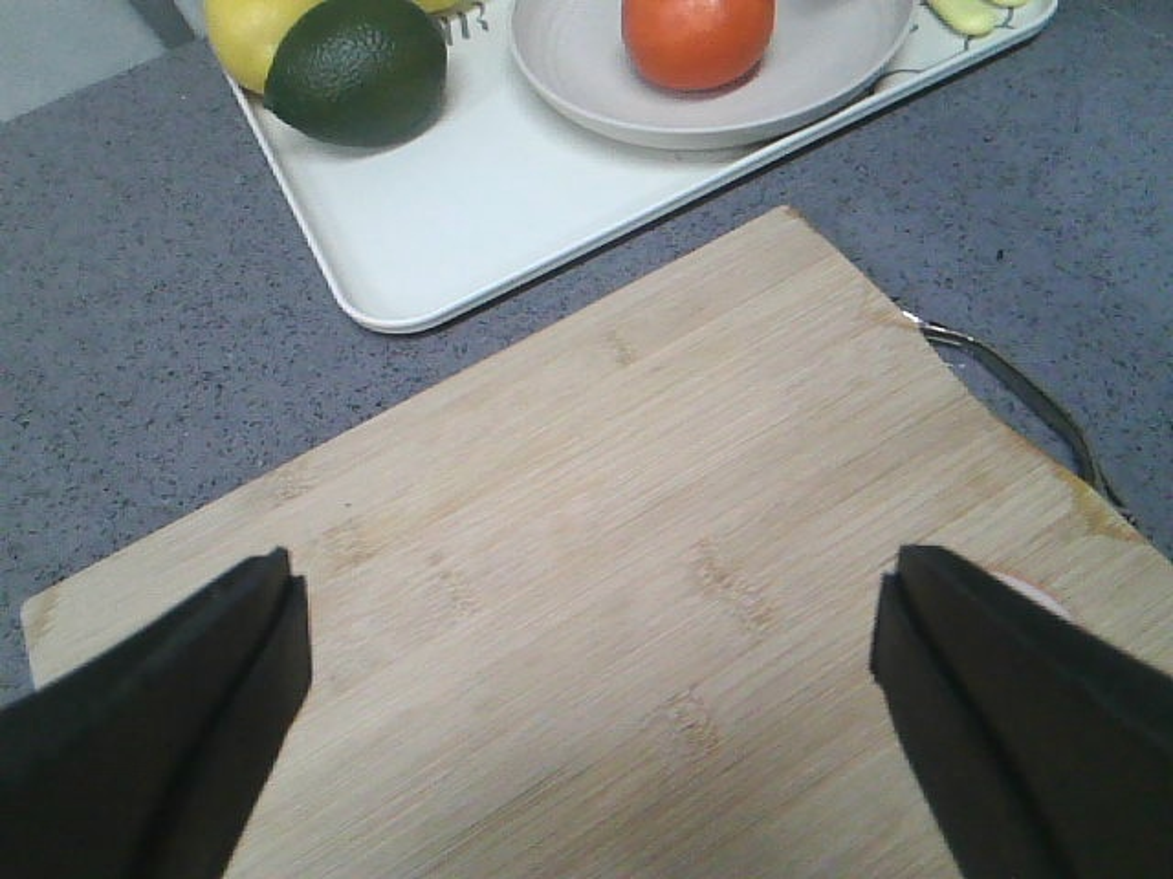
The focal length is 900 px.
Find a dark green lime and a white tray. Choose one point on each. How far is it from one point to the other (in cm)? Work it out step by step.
Dark green lime: pixel (360, 65), depth ~ 40.8 cm
White tray: pixel (429, 227), depth ~ 41.7 cm
Difference across the image ~ 7.7 cm
Depth difference = 41.7 - 40.8 = 0.9 cm
Straight-line distance = sqrt(difference across the image**2 + depth difference**2) = sqrt(7.7**2 + 0.9**2) = 7.8 cm
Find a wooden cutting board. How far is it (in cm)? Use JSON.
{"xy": [596, 563], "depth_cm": 30.0}
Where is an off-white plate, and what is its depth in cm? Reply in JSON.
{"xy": [833, 46], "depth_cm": 45.0}
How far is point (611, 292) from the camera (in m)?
0.386
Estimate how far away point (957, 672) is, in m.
0.096
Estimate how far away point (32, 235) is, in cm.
45.4
